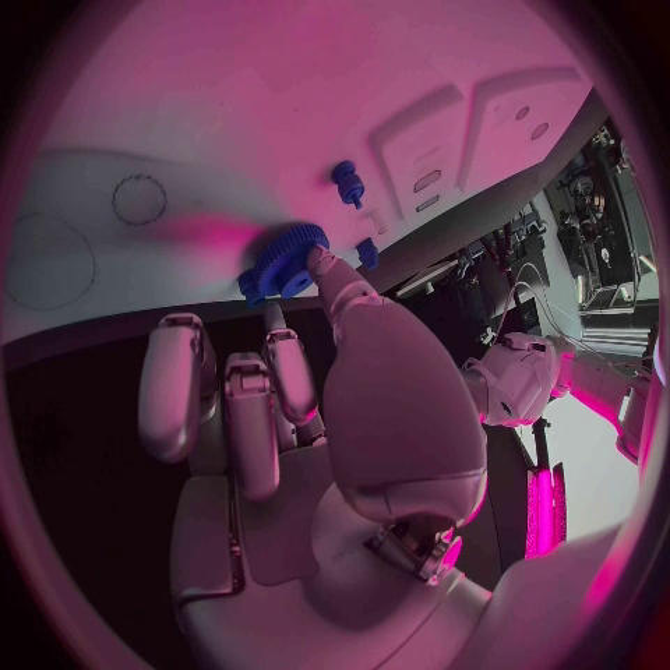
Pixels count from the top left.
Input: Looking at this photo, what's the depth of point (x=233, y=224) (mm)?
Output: 92 millimeters.
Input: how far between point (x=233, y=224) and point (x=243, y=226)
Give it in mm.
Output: 7 millimeters.
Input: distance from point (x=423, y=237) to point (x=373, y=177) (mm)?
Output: 213 millimeters.
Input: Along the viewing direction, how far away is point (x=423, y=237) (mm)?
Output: 273 millimeters.
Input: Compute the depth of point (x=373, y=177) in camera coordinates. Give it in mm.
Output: 107 millimeters.
